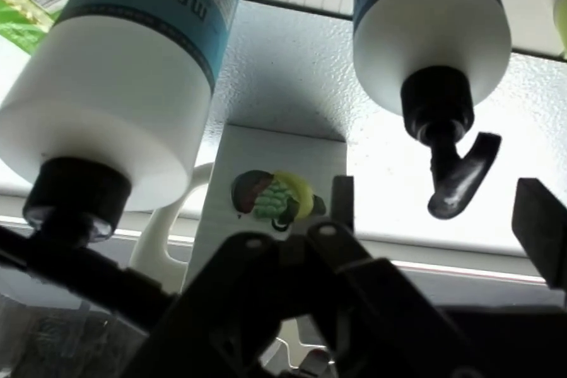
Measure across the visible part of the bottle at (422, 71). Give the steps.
Physical size ≈ 6.2 cm
Opposite edges: (356, 71), (504, 71)
Size in pixels = 504 - 356 = 148 px
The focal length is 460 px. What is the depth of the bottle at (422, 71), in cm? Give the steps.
Distance = focal length × physical size / size in pixels = 460 × 6.2 / 148 = 19.3 cm
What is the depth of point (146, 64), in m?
0.153
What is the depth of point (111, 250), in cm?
55.6
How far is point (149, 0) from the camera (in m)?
0.165
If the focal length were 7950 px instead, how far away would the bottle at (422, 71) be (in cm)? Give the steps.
Distance = focal length × physical size / size in pixels = 7950 × 6.2 / 148 = 333.0 cm
